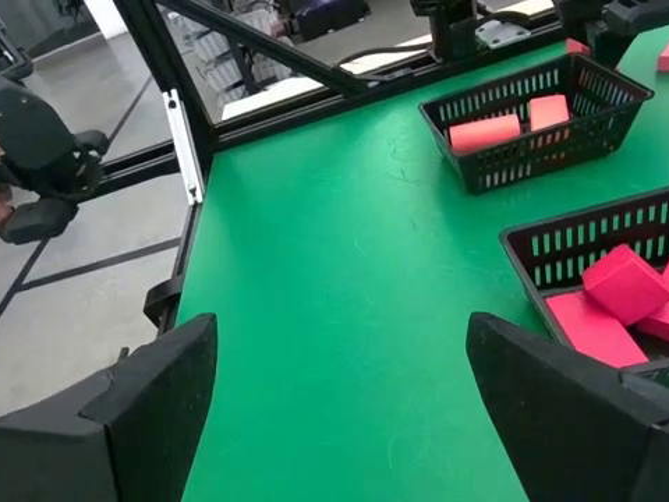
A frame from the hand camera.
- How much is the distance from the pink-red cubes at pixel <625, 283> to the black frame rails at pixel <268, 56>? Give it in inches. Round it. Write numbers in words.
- Seventeen inches
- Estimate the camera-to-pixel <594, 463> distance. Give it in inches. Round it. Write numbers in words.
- Three inches
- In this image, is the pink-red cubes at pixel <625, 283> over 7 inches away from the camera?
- Yes
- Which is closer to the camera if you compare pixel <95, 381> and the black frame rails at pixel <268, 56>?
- Pixel <95, 381>
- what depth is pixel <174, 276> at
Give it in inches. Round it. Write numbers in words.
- Seventeen inches
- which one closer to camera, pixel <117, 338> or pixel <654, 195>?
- Pixel <654, 195>
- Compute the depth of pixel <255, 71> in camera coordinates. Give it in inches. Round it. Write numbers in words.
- One hundred inches
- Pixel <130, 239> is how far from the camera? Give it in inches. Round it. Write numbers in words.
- Eighty-one inches
